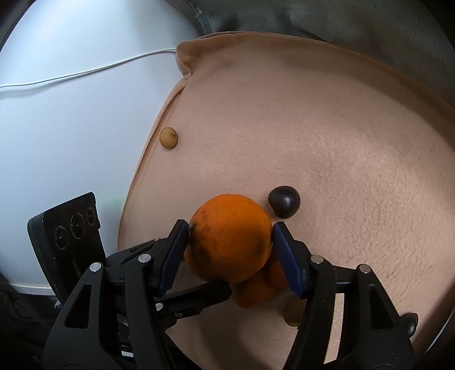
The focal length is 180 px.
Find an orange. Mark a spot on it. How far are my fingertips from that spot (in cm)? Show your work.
Where the fingertips would meet: at (230, 228), depth ≈ 12.9 cm
Orange: at (229, 243), depth ≈ 10.2 cm
Ahead = object depth - fingertip depth = 10.2 - 12.9 = -2.7 cm
Right of the fingertips ≈ 0.0 cm
Down from the fingertips ≈ 0.2 cm
Total distance = √(ahead² + right² + down²) = √((-2.7)² + 0.0² + 0.2²) = 2.7 cm
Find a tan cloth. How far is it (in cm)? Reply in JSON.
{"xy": [263, 111], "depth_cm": 15.3}
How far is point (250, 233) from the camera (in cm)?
10.5
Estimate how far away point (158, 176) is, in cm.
23.2
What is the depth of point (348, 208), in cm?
10.4
